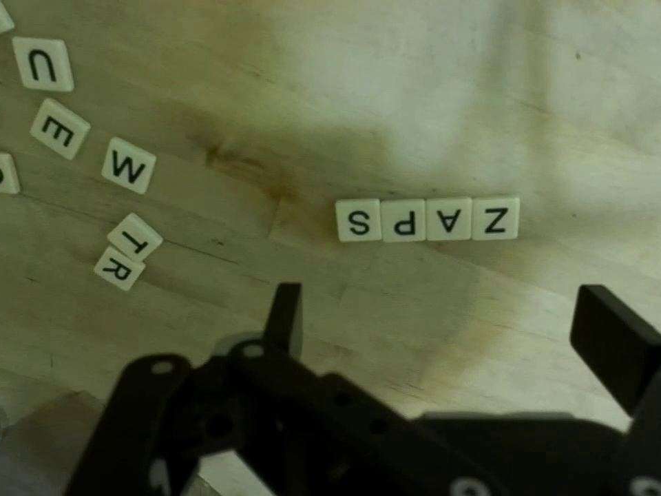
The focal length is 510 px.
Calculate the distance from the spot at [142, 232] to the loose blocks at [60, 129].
2.1 in
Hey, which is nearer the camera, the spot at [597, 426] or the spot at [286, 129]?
The spot at [597, 426]
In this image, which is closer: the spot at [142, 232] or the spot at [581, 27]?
The spot at [581, 27]
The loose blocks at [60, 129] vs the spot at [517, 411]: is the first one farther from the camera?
No
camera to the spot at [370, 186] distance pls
8.3 in
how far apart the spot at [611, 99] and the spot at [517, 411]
6.5 in
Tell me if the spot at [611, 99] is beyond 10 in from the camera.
No
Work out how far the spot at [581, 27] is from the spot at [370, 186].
3.7 in
